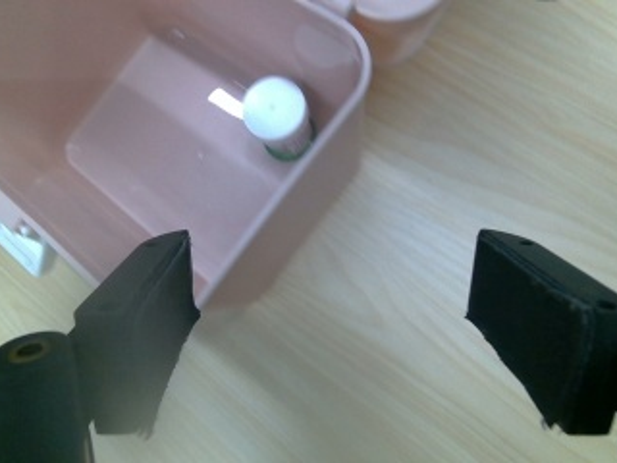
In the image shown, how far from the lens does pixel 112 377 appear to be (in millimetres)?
67

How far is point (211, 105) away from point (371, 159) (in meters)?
0.131

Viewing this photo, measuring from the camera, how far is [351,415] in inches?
11.09

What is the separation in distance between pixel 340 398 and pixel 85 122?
11.41 inches

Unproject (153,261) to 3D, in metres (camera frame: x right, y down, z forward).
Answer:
(-0.031, 0.006, 0.084)

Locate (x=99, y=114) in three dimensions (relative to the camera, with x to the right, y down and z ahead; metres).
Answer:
(-0.170, -0.095, 0.333)

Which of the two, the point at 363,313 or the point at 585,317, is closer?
the point at 585,317

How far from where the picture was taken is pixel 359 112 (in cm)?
19.7

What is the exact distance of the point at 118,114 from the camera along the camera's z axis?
1.087ft

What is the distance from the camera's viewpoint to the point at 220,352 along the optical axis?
29.7 centimetres

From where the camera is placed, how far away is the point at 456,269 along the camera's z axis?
28.6 centimetres

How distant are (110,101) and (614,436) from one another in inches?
16.71

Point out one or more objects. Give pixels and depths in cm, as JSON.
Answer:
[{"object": "bottle", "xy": [278, 116], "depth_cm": 25.3}]

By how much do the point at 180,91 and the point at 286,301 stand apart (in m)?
0.185

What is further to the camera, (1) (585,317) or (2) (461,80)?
(2) (461,80)

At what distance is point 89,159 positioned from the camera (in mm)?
328

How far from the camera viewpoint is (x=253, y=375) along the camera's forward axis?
29.2 cm
